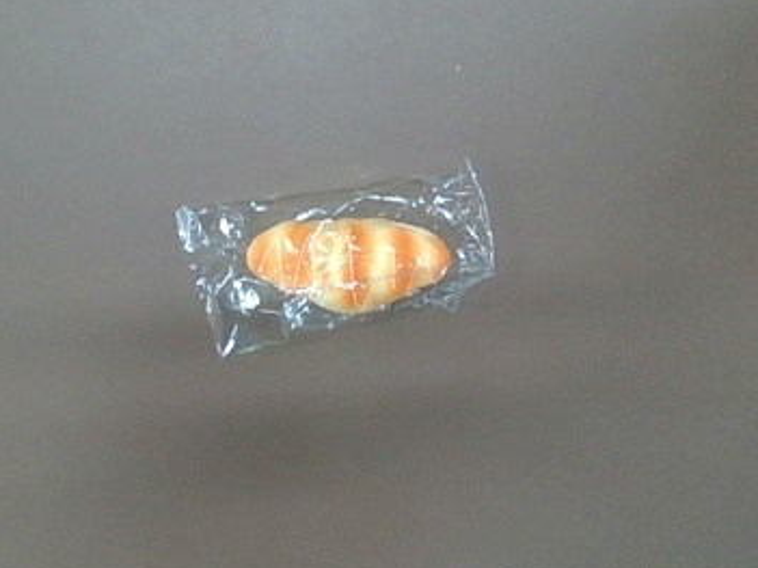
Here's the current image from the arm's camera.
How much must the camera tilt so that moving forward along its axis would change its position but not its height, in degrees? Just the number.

78

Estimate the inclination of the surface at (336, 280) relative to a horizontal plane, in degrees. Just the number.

16

